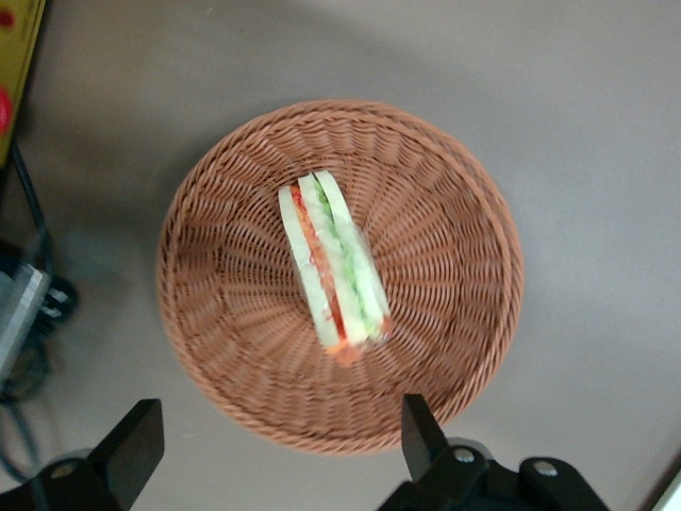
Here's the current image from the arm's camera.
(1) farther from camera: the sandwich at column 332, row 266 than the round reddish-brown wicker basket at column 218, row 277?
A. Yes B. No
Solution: B
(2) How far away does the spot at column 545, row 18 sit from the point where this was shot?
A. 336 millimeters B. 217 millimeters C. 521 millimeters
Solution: A
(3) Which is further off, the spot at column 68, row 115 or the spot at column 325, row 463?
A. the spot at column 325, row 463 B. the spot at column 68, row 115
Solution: A
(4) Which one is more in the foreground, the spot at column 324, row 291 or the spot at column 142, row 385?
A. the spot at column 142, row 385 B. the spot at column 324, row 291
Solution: B
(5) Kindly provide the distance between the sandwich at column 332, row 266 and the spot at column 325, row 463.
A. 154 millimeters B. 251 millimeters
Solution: B
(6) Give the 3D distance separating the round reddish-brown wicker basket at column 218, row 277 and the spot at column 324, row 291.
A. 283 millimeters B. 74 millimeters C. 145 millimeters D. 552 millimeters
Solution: C
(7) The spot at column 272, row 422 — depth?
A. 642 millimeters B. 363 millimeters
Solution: B
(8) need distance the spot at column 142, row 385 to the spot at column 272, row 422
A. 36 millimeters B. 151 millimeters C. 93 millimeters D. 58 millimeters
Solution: B
